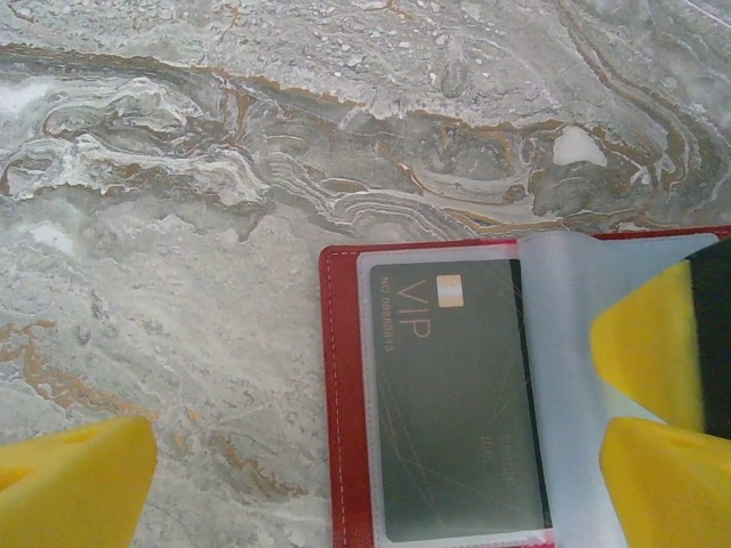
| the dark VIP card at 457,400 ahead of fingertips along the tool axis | 4.8 cm |
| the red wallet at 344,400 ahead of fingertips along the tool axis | 4.8 cm |
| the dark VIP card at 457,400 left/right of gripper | Right |
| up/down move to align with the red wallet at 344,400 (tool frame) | 3.0 cm down |
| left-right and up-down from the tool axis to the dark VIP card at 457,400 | 2.7 cm right, 3.0 cm down |
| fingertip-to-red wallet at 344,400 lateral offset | 1.1 cm left |
